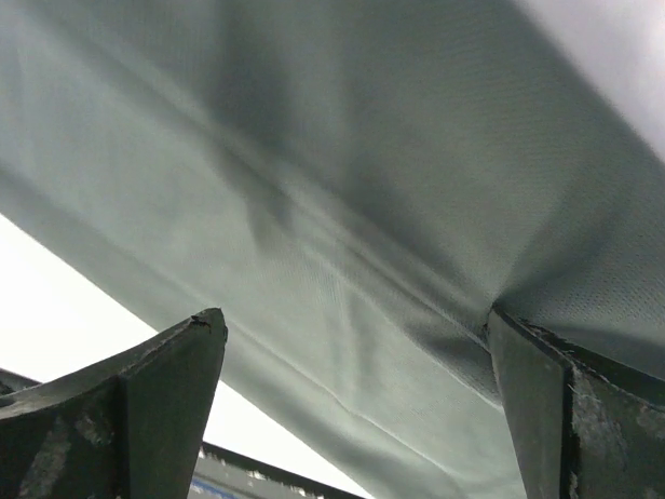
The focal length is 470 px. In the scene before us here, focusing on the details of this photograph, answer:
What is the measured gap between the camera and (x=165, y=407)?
0.104 m

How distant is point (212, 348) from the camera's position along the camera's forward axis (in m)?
0.135

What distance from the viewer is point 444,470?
220 mm

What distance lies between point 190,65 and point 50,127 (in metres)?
0.080

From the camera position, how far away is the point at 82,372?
0.093m

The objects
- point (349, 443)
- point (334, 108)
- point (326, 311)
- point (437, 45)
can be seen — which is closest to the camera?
point (437, 45)

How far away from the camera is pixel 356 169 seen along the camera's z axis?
0.136 metres

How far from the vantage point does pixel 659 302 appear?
0.121m

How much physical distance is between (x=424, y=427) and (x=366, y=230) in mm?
104

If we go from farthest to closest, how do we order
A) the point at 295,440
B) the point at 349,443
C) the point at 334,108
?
the point at 295,440 → the point at 349,443 → the point at 334,108

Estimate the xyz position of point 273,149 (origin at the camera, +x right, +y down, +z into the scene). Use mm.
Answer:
(-18, -30, 144)

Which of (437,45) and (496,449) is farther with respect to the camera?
(496,449)

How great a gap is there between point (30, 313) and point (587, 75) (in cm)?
33.5

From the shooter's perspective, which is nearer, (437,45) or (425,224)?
(437,45)

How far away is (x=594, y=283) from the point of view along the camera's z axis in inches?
4.95

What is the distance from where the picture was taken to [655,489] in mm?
62

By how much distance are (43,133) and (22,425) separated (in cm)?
15.8

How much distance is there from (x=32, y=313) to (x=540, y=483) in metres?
0.314

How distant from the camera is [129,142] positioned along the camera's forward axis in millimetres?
169

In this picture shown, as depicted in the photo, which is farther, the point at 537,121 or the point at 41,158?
the point at 41,158

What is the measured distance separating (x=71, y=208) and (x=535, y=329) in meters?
0.196

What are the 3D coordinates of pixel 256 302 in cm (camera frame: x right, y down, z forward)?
(-3.1, 2.2, 19.7)

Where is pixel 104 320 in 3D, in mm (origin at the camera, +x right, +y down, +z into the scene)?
(-128, 40, 269)
